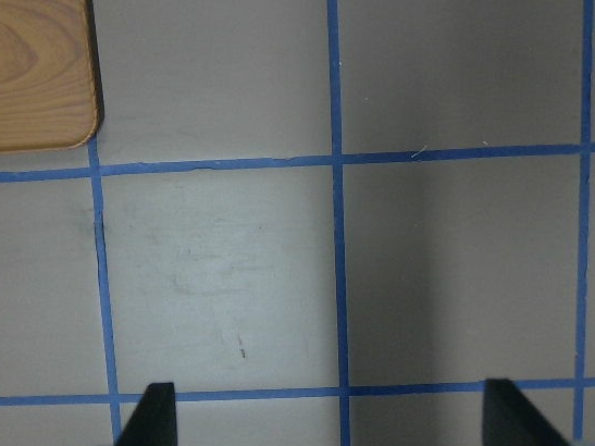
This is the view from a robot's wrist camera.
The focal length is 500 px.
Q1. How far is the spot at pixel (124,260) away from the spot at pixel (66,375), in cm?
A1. That's roughly 14.0 cm.

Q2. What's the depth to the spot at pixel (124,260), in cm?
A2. Roughly 51.1 cm.

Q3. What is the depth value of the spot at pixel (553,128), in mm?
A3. Close to 490 mm.

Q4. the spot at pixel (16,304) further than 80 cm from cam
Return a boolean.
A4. false

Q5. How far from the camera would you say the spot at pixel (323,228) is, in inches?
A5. Close to 19.9 in.

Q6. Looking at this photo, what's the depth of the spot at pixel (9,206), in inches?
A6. 19.8 in.

